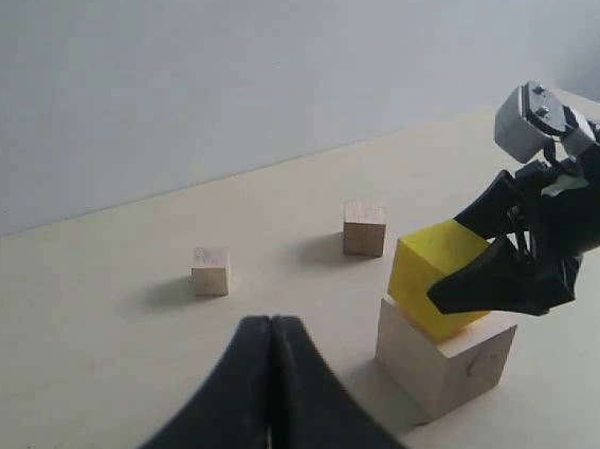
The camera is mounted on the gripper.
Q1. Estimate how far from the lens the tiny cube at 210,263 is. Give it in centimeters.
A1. 57 cm

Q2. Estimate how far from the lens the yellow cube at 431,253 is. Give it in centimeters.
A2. 39 cm

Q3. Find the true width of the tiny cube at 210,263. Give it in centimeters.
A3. 4 cm

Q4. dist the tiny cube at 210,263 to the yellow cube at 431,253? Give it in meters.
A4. 0.26 m

